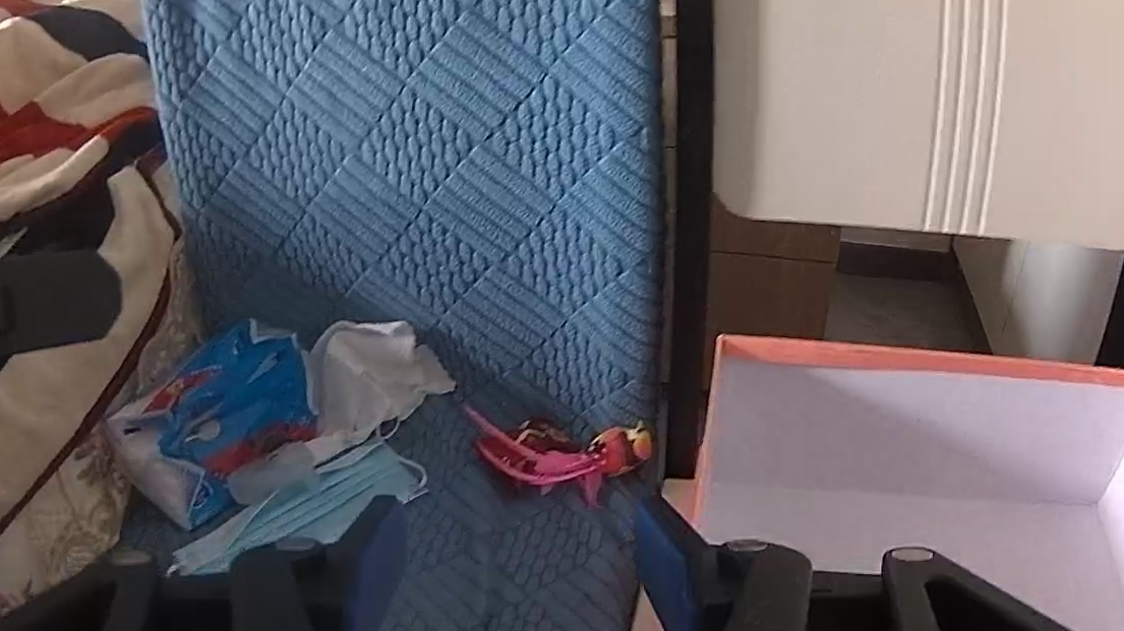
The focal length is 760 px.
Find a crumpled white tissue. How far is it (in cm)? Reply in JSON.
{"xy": [373, 376], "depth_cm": 54.1}
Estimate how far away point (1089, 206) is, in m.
0.351
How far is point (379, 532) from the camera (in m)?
0.109
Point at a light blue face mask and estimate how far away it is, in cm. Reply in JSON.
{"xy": [313, 504], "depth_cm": 49.7}
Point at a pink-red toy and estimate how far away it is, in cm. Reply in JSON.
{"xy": [555, 458], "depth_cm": 48.0}
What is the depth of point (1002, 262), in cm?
98.1
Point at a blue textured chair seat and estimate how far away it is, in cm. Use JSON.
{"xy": [506, 600], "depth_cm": 42.1}
